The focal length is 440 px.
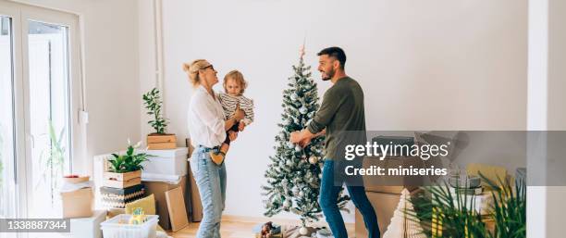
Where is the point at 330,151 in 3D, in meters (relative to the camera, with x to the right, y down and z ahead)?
(0.37, 0.25, 3.47)

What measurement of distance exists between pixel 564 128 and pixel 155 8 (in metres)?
4.49

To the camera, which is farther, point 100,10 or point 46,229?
point 100,10

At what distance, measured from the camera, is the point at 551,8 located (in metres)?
1.22

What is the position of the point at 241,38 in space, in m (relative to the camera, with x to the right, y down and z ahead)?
(-0.43, -0.85, 4.64)

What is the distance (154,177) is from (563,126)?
12.8ft

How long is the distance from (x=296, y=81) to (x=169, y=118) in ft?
6.06

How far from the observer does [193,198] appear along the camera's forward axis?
470 cm

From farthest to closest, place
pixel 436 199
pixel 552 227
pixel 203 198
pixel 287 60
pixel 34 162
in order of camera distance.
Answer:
pixel 287 60 > pixel 34 162 > pixel 203 198 > pixel 436 199 > pixel 552 227

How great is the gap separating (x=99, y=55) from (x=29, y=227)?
5.72 ft

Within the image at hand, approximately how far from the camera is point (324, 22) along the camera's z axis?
4.38m

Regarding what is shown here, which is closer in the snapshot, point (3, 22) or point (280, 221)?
point (3, 22)

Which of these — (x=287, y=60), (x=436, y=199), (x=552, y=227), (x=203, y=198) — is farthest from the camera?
(x=287, y=60)

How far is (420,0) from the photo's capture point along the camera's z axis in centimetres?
409

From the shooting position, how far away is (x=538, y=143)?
1.25 metres

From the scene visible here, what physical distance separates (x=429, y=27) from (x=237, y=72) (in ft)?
6.11

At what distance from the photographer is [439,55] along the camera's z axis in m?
4.06

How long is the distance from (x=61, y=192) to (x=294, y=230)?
207 centimetres

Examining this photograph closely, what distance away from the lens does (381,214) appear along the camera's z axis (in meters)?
3.73

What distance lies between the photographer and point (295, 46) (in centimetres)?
446

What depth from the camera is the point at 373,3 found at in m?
4.23

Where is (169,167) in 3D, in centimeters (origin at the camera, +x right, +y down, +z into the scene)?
(-116, 49, 450)
